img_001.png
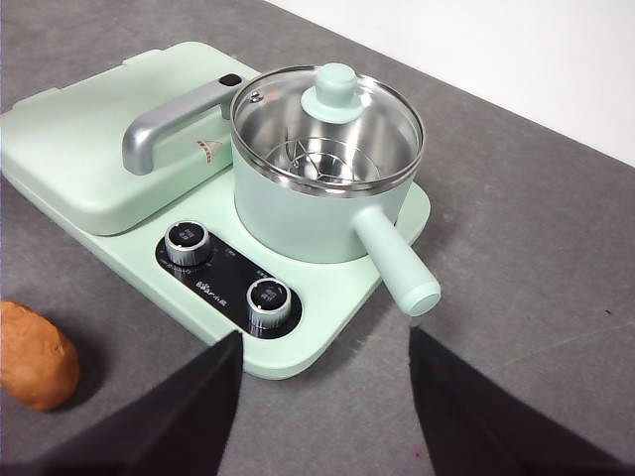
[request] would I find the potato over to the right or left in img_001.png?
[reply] Left
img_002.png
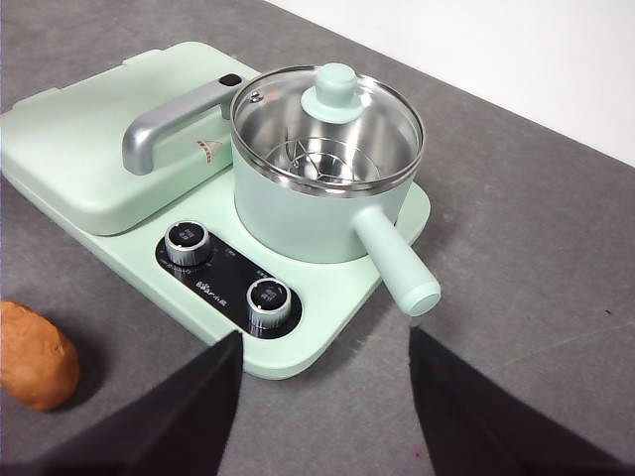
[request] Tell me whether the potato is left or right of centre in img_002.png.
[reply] Left
